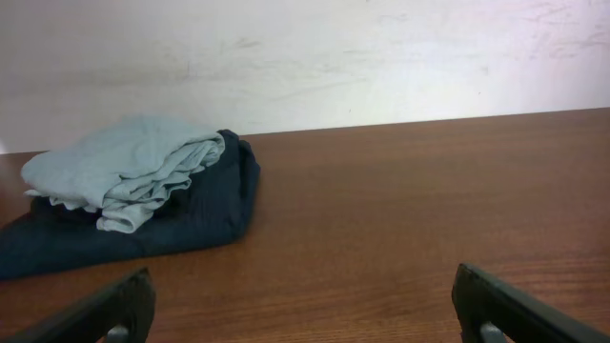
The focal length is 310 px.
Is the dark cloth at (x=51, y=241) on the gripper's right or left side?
Left
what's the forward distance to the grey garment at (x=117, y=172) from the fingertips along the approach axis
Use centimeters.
Around 21.8 cm
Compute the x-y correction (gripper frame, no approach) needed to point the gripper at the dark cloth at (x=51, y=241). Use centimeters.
Left 25.9 cm, down 12.9 cm
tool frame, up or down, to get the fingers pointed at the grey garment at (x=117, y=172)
Down
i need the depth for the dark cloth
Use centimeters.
Around 31.2 cm
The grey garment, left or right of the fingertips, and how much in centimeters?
Left 19.7 cm
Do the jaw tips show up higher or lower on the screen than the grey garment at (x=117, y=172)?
Lower
